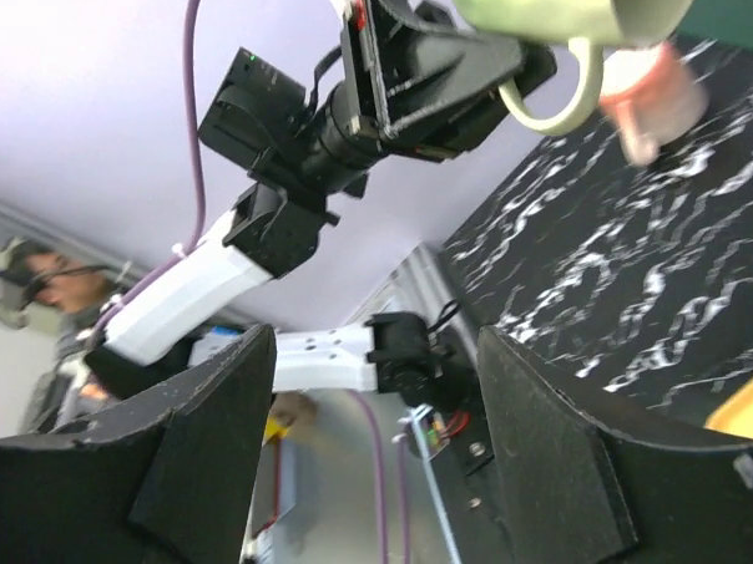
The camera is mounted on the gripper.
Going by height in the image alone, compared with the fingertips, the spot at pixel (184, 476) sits lower.
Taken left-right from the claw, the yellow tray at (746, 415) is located 27.5 centimetres right.
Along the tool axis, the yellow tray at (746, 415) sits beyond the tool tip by 6.8 centimetres.
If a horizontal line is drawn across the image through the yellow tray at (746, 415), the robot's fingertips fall above it.
